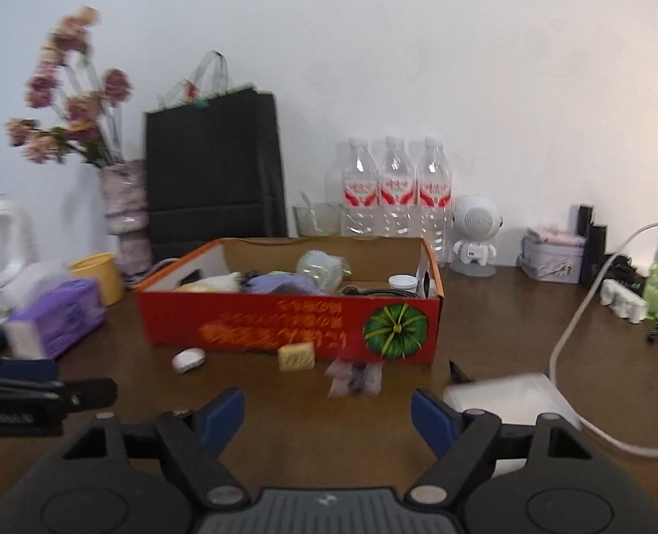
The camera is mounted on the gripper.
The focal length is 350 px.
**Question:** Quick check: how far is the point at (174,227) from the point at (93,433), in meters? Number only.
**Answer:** 0.59

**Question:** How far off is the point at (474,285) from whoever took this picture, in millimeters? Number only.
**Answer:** 507

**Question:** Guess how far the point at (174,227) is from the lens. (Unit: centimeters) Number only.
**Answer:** 60

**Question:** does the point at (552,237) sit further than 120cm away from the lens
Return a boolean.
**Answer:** false

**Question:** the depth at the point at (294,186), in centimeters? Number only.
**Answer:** 65

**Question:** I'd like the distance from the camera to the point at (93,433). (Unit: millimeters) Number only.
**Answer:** 67

